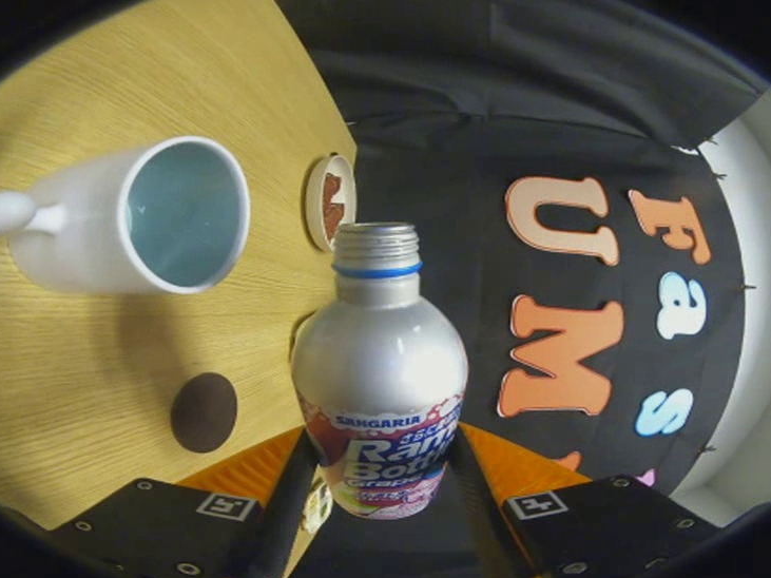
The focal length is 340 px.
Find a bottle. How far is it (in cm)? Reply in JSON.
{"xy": [381, 360], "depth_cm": 10.1}
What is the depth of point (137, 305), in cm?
21.4
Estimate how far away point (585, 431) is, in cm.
69.3
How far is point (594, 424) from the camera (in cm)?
69.2
